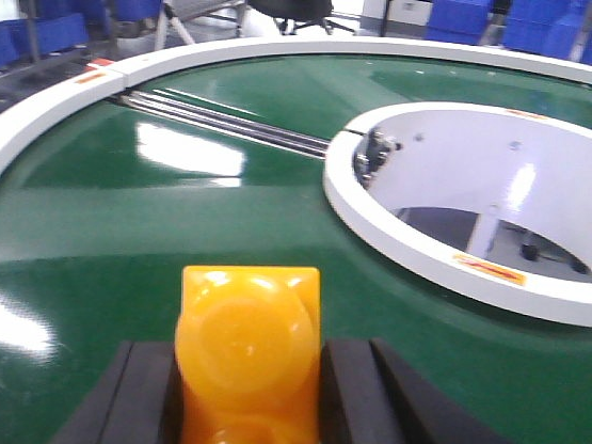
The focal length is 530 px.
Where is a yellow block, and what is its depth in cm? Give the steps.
Location: (249, 320)
Endpoints: (181, 388), (318, 389)
Size in the image = √((318 - 181)² + (389 - 388)²) = 137 px
Physical size ≈ 2.9 cm
Distance = focal length × physical size / size in the image = 530 × 2.9 / 137 = 11.2 cm
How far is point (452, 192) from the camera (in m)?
1.178
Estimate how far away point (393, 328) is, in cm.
58.2
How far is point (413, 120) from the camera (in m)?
1.071
